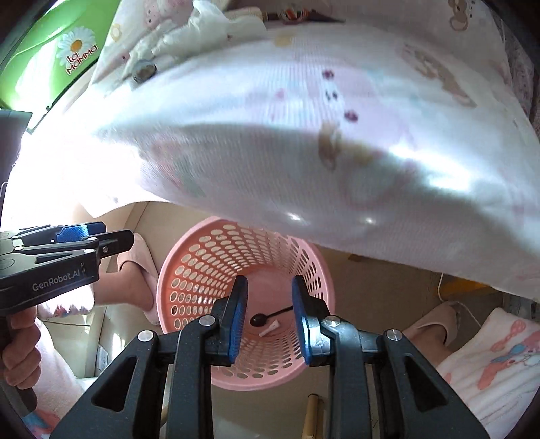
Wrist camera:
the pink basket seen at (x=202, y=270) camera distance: 0.35 metres
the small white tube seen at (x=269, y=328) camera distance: 0.41 metres
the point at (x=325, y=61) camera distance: 0.07 metres
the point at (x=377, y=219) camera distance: 0.06 metres
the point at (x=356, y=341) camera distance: 0.06 metres
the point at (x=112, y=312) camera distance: 0.47 metres
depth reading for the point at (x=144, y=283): 0.44 metres
